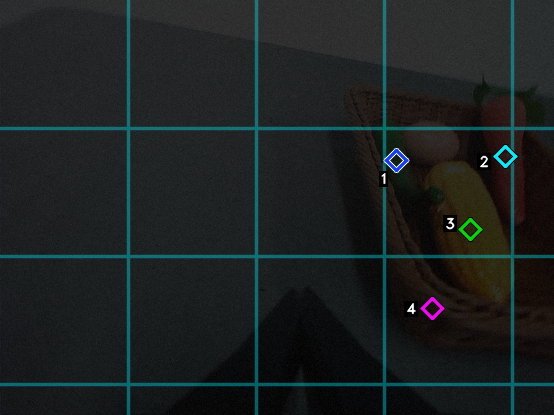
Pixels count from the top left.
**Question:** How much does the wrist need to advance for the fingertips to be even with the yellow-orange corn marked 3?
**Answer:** 150 millimeters

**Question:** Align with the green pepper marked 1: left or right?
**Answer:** right

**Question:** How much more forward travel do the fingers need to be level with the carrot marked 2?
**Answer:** 282 millimeters

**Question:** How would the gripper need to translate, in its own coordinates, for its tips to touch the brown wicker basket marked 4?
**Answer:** right by 66 millimeters / down by 56 millimeters / forward by 75 millimeters

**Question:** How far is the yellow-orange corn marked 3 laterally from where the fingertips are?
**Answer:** right by 113 millimeters

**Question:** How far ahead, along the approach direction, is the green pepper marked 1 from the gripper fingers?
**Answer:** 256 millimeters

